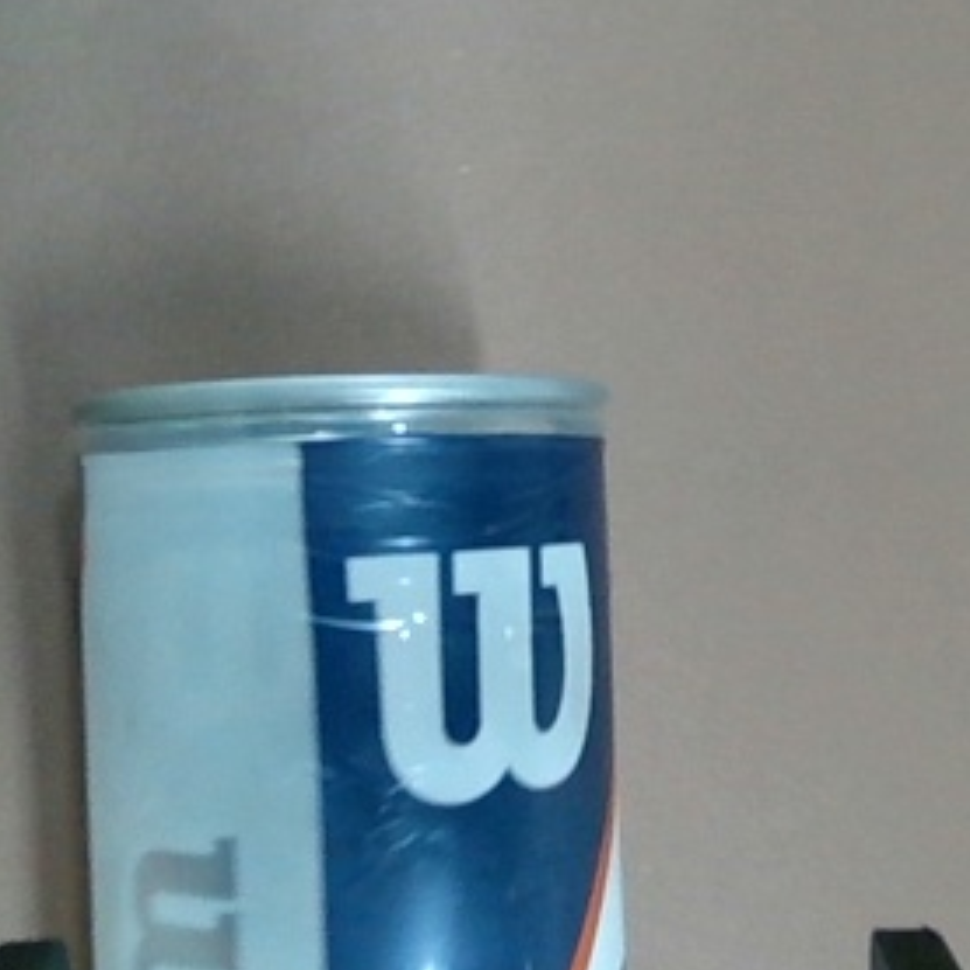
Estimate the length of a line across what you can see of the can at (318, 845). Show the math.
Actual size ≈ 6.4 cm
Edge pixels: (93, 852), (614, 836)
Apparent size = √((614 − 93)² + (852 − 836)²) = 521 px
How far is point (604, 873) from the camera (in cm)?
17.0
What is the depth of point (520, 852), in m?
0.156
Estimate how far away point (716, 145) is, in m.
0.255
